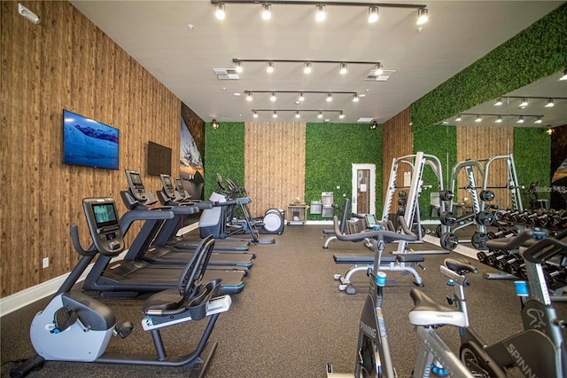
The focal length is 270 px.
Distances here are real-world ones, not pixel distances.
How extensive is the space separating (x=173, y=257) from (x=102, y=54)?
3351 millimetres

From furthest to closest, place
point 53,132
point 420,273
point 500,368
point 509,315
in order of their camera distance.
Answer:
point 420,273 → point 53,132 → point 509,315 → point 500,368

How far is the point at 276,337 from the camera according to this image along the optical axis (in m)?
2.36

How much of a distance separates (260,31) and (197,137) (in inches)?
215

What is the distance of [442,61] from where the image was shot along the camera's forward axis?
4.96 m

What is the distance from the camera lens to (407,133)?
795 cm

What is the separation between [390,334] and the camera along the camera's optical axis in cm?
239

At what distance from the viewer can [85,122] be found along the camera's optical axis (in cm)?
379

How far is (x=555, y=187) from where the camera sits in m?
3.79

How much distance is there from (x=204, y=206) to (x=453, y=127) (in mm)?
5680

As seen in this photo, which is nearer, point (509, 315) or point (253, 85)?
point (509, 315)

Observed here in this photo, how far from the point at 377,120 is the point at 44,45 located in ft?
28.8

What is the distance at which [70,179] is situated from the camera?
3.60 metres

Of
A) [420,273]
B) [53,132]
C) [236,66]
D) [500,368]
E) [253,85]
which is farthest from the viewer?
[253,85]

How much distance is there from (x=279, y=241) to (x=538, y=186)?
16.2 feet

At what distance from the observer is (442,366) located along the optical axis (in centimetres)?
108

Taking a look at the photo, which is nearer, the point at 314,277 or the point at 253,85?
the point at 314,277

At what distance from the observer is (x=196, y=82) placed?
240 inches

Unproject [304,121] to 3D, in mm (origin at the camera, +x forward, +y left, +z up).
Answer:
(9602, -750, 2441)

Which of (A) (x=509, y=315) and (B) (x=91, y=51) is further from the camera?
(B) (x=91, y=51)

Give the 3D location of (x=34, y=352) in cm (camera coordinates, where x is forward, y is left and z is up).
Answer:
(213, 199, -131)

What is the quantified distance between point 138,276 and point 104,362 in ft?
5.17

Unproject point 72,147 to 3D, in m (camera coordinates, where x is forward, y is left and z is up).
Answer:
(3.55, 2.82, 0.55)
